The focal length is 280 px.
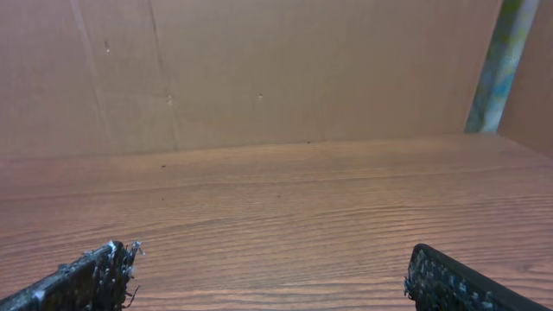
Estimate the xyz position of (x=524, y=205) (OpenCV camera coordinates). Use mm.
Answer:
(361, 74, 400)

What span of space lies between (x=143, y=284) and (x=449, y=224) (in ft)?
1.273

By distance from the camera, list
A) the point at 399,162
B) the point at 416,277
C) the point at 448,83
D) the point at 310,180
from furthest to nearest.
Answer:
the point at 448,83 > the point at 399,162 > the point at 310,180 > the point at 416,277

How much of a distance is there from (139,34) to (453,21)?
24.28 inches

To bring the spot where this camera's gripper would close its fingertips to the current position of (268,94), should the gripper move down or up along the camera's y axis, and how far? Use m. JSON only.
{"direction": "up", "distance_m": 0.160}

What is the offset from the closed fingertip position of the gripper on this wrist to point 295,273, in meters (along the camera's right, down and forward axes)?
(0.025, 0.099, 0.218)

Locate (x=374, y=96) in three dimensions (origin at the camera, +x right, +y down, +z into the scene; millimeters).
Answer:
(218, -125, 607)

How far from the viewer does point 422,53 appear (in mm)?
575

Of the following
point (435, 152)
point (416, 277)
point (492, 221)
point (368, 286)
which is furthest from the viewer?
point (435, 152)

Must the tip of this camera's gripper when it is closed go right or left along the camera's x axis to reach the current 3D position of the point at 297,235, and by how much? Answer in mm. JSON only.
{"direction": "right", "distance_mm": 31}

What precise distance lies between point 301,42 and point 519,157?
0.474 meters

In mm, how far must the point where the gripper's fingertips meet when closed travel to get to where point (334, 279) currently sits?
241

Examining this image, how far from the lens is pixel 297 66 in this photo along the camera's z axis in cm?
57.3

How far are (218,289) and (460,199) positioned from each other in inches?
14.62

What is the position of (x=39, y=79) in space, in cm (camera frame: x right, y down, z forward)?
(-47.2, -14.8, 55.8)

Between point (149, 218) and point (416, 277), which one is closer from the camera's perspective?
point (416, 277)

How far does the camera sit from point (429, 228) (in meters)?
0.366

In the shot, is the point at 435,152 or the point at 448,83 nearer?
the point at 435,152

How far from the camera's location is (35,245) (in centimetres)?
37.3

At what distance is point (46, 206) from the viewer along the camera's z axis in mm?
454

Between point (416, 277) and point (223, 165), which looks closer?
point (416, 277)

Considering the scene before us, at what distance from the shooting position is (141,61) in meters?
0.555

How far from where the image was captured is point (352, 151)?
1.929 ft

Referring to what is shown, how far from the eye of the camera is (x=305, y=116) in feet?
2.025

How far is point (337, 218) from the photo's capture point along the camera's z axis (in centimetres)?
39.2

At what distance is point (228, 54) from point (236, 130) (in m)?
0.160

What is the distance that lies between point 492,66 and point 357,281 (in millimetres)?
581
